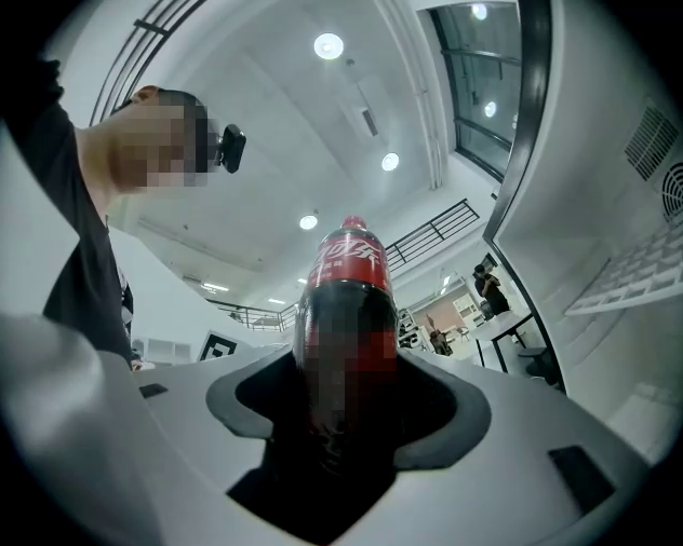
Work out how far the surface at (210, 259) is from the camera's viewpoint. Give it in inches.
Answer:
224.5 in
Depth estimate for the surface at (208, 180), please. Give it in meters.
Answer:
3.428 m
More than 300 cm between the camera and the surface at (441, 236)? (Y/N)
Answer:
Y
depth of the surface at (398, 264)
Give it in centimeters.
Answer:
494.2 cm
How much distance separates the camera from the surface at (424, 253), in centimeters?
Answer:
432.3 cm
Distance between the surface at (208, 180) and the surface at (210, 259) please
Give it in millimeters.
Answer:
3486 mm
